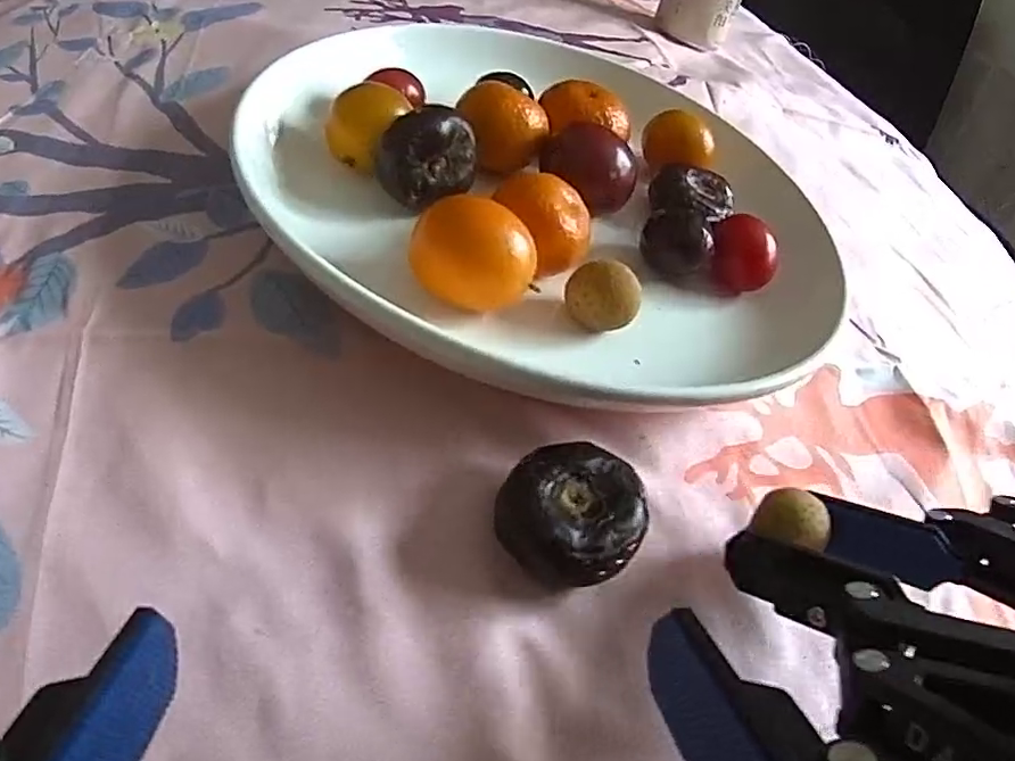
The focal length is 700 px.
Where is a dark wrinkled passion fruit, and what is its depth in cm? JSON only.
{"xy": [570, 512], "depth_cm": 17.4}
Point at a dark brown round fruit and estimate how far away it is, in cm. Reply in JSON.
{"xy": [589, 158], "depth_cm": 25.3}
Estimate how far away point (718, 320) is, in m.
0.252
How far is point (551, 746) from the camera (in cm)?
15.3
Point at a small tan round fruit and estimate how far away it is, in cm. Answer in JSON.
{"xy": [602, 297], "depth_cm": 22.2}
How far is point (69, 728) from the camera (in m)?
0.079
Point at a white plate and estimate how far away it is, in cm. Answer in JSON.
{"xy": [696, 348], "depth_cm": 23.9}
